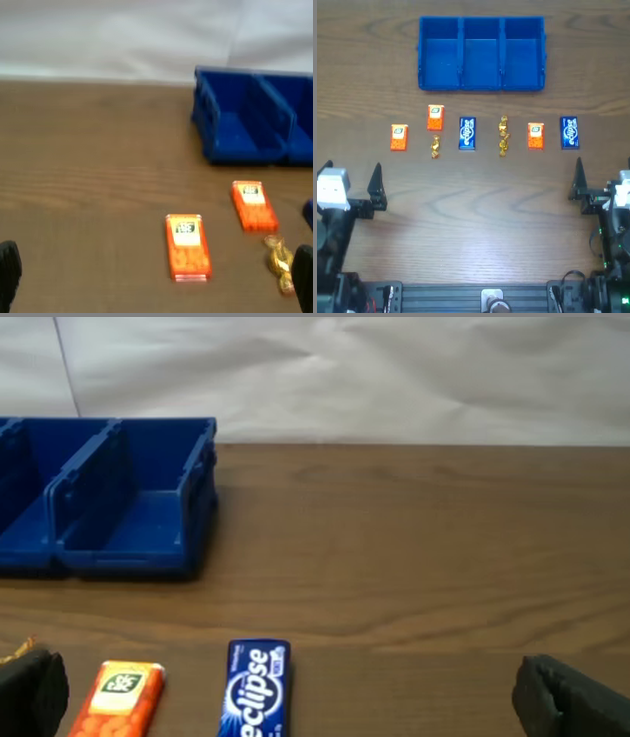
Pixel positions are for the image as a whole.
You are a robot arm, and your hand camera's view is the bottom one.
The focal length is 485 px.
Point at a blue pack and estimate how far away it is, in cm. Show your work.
Location: (254, 702)
Edges: (223, 703), (288, 703)
Span in pixels = 288 − 223 = 65 px
True span ≈ 3.5 cm
Depth = focal length × true span ÷ span in pixels = 485 × 3.5 ÷ 65 = 26.1 cm
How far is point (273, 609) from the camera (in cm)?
35.4
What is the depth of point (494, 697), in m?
0.286
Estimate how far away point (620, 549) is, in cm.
41.7
